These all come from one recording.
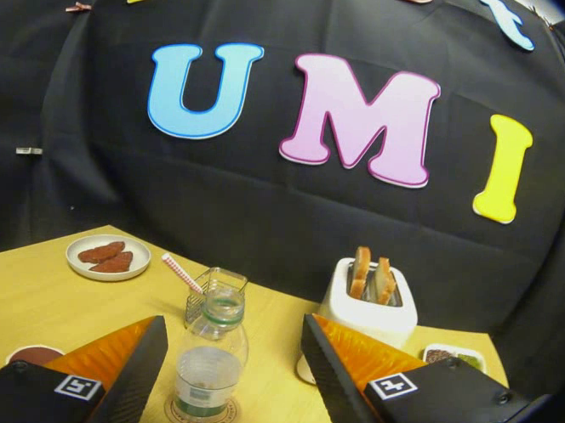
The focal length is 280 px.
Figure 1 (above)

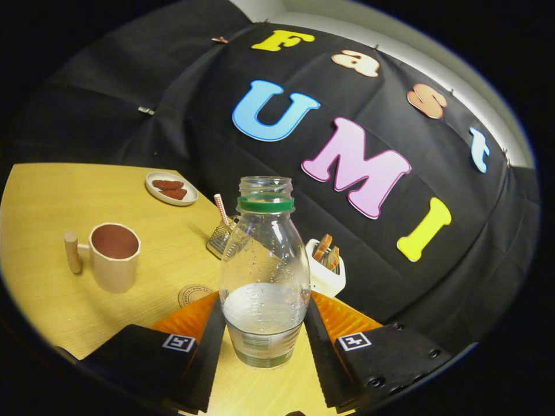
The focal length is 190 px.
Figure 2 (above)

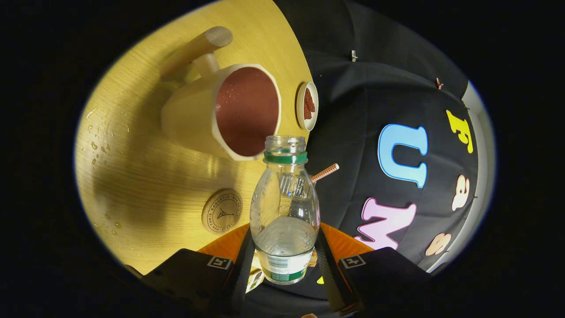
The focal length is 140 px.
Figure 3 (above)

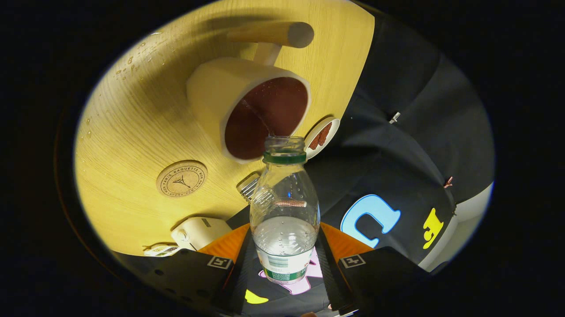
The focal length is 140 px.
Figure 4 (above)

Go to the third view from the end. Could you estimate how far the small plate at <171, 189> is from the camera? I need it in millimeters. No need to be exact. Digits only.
602

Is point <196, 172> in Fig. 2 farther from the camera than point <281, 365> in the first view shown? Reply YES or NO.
YES

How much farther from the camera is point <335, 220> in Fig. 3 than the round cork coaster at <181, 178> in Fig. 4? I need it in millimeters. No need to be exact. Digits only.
358

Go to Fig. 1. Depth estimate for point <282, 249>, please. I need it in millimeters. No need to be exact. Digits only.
651

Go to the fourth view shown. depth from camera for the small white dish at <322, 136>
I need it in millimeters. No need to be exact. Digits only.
511

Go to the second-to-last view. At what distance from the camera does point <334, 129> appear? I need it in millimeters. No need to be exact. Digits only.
641

